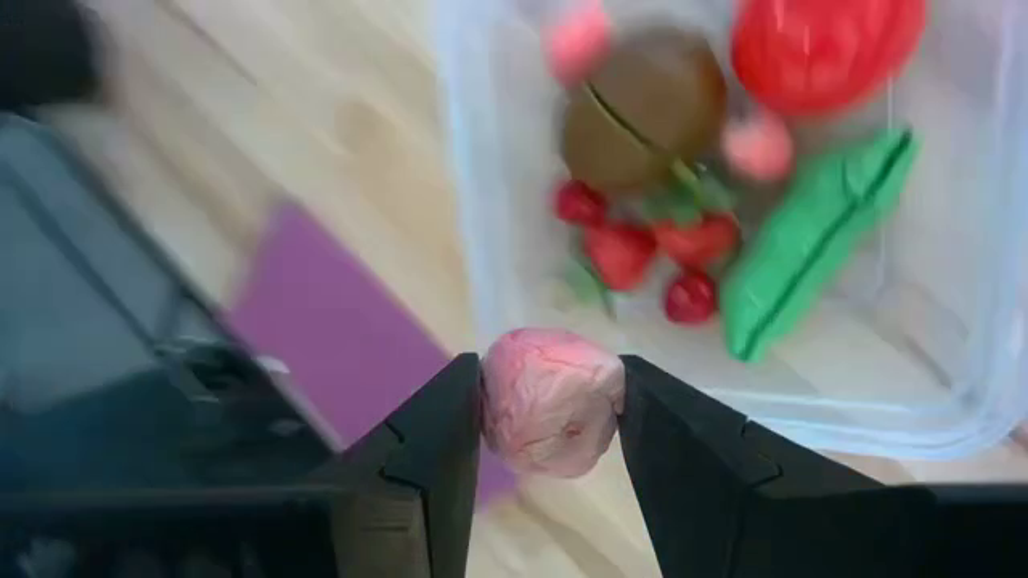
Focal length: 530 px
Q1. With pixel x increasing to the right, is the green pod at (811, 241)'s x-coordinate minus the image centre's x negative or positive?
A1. positive

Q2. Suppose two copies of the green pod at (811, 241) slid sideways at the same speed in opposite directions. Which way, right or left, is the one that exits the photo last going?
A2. left

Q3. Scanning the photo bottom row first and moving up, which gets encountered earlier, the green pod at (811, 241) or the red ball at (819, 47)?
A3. the green pod

